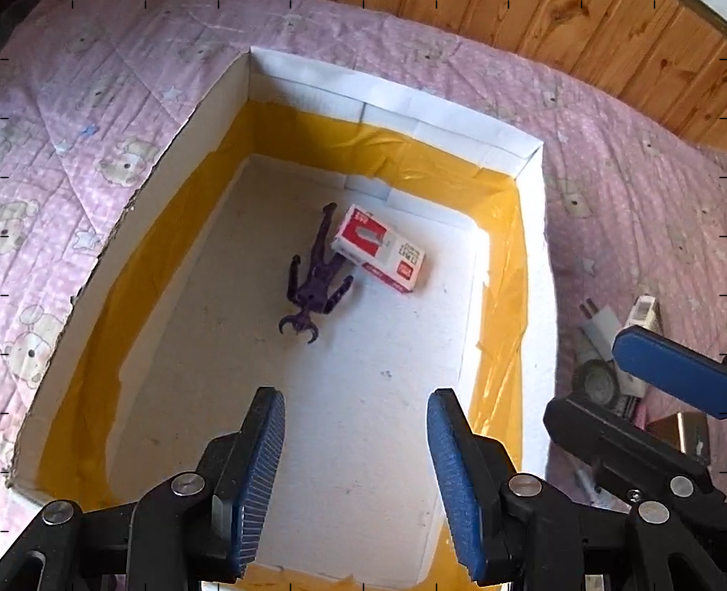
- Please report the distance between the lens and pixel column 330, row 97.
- 291 millimeters
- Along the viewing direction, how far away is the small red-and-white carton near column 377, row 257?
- 325 millimeters
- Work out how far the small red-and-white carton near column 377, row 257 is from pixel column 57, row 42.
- 491 millimeters
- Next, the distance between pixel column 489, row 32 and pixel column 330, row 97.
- 398 millimeters
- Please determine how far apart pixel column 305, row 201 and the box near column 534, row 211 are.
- 184 millimeters
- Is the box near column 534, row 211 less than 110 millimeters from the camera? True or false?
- false
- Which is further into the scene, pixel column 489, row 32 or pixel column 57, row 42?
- pixel column 489, row 32
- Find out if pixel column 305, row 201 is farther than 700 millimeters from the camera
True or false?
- false
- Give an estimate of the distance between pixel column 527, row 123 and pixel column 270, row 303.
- 376 millimeters
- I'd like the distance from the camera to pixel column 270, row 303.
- 318 millimeters
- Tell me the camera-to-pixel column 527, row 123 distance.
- 481 millimeters
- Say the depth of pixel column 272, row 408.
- 105 millimeters
